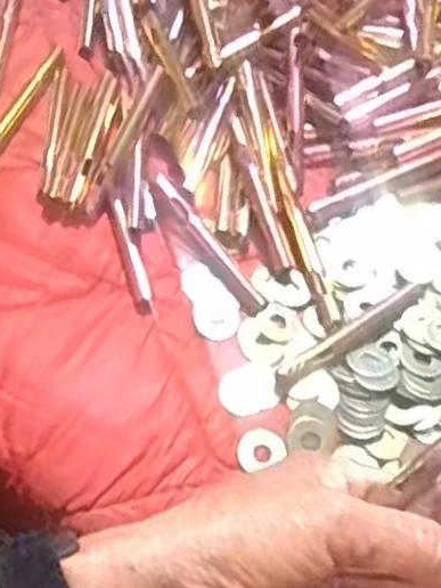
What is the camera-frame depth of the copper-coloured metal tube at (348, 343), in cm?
40.7
